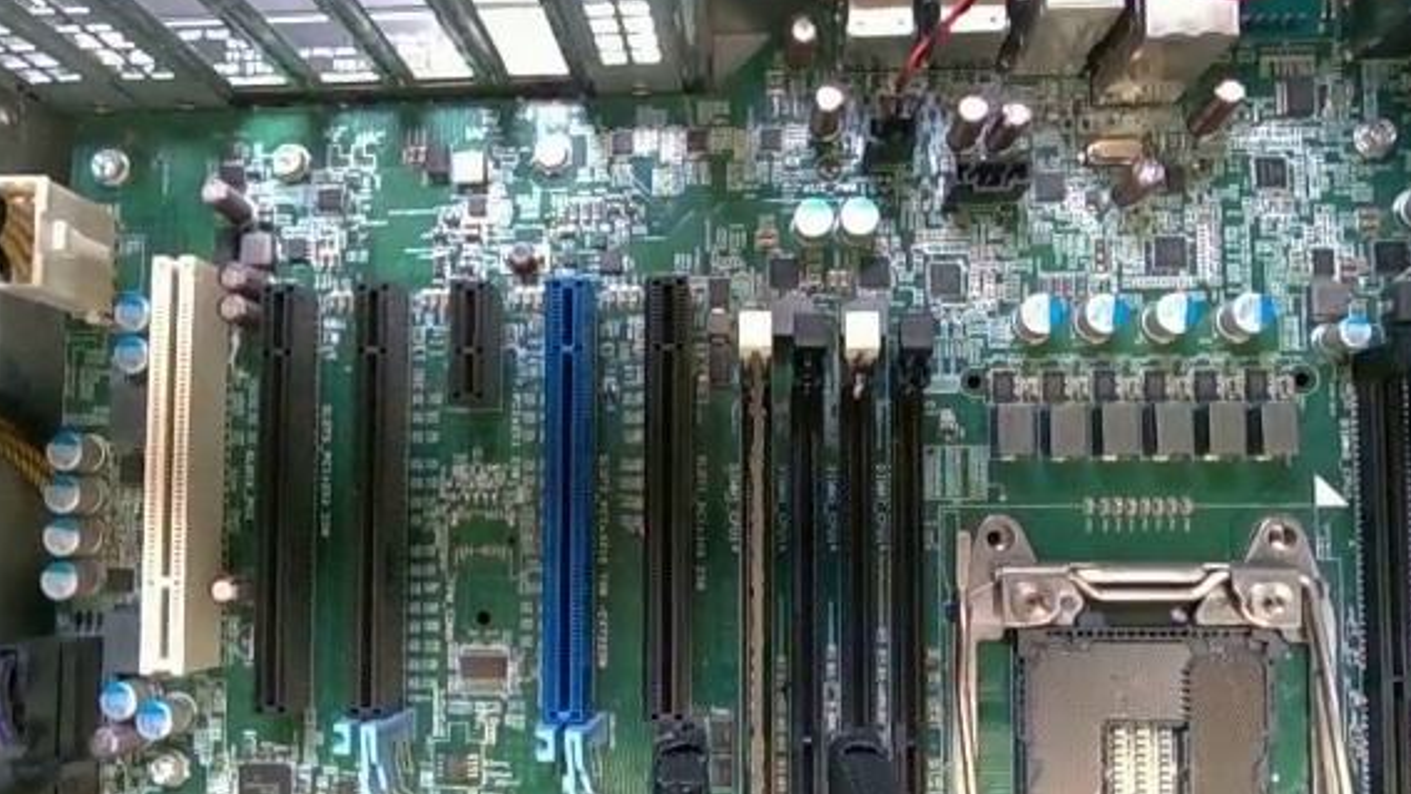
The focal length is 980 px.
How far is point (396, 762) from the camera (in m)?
0.205
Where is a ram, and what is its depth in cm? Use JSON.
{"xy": [755, 583], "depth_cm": 19.8}
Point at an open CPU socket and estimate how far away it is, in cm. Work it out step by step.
Position in the image: (1140, 733)
Edges: (956, 721), (1342, 721)
Span in the image = 1342 − 956 = 386 px
Physical span ≈ 7.4 cm
Depth = focal length × physical span ÷ span in the image = 980 × 7.4 ÷ 386 = 18.8 cm
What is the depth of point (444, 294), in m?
0.210
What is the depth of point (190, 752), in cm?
20.9
